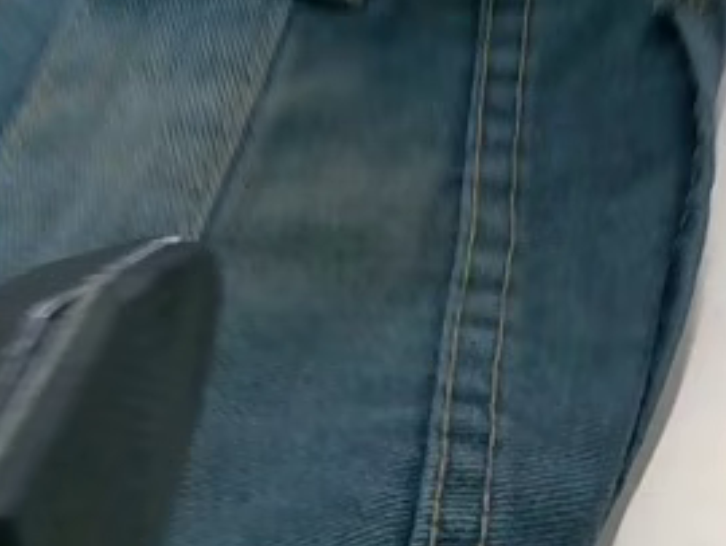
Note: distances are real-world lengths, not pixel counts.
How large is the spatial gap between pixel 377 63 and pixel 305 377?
0.07 meters

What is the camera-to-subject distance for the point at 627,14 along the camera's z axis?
0.22 meters

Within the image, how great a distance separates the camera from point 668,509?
0.606ft

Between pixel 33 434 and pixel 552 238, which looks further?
pixel 552 238

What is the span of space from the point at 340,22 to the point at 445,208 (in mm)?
46

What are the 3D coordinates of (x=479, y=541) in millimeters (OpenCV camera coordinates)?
(18, 42, 166)

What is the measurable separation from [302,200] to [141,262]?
4.48 inches

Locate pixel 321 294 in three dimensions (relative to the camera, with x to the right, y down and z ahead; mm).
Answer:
(-7, 4, 191)

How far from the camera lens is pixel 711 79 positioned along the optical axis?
0.22 metres

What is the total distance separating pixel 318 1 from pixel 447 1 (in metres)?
0.03

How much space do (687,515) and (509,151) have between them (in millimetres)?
77

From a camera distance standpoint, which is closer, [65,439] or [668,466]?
[65,439]

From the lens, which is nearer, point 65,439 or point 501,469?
point 65,439

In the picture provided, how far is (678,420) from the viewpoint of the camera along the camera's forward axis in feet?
0.64

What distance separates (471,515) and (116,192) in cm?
8.5

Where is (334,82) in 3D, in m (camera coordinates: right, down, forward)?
(-0.005, -0.038, 0.212)

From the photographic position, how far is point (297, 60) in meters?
0.21

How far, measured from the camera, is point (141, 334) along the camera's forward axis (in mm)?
81

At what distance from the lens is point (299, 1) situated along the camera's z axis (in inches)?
8.65

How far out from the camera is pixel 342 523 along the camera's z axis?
16.7 cm

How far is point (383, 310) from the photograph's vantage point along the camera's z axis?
19.1 centimetres
